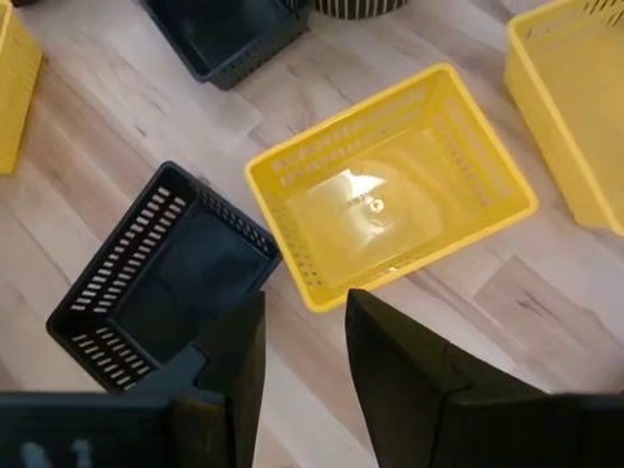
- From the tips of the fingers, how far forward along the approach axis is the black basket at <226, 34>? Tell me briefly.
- Close to 316 mm.
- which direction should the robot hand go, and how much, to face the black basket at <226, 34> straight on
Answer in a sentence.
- Correction is 48 mm left and 93 mm up.
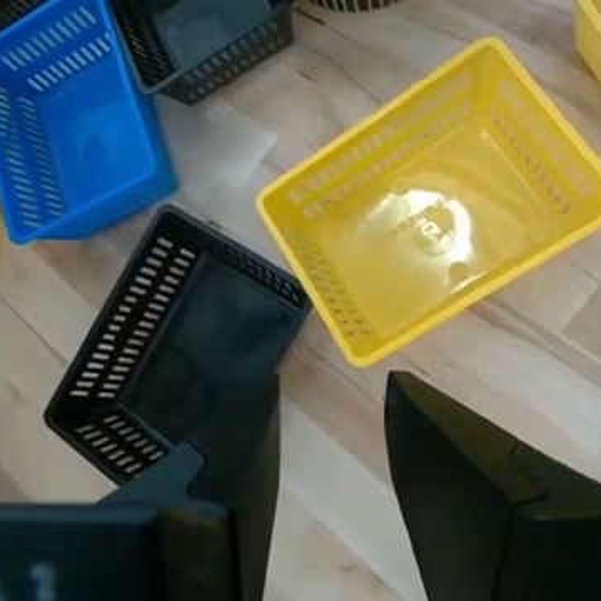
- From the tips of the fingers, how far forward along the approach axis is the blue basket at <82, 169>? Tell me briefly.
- Close to 324 mm.
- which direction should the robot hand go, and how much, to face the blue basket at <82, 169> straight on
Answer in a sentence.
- Correction is 165 mm left and 8 mm up.
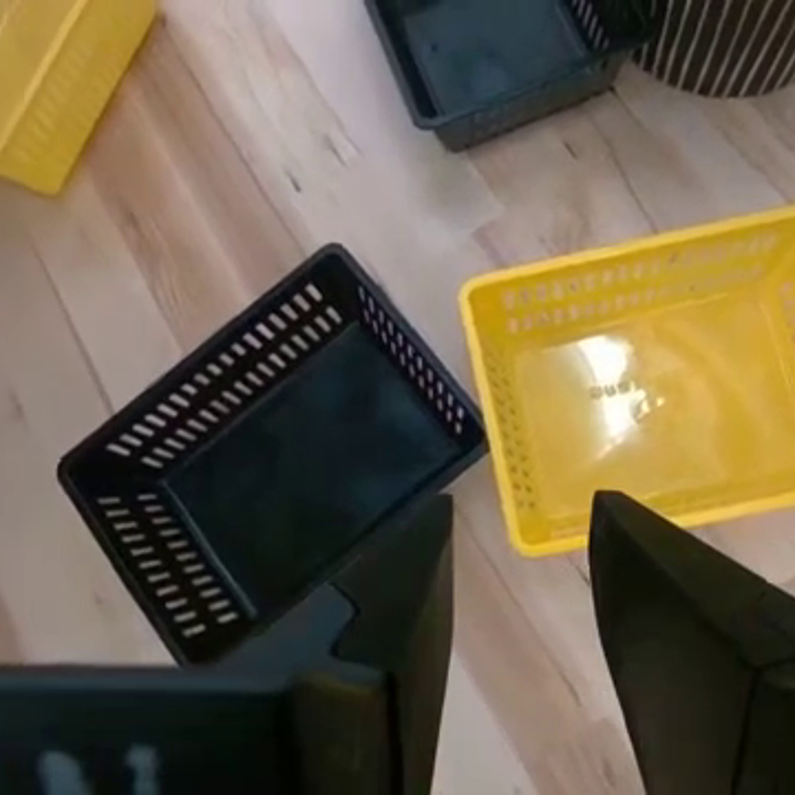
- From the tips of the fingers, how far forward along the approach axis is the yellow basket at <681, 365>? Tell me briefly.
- Close to 223 mm.
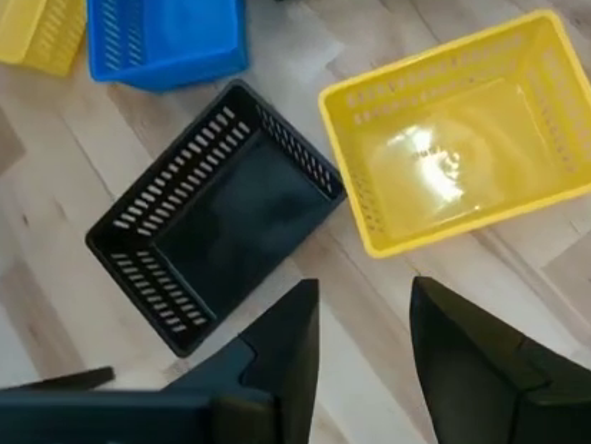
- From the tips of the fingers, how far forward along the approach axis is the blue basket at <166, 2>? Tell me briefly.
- Close to 341 mm.
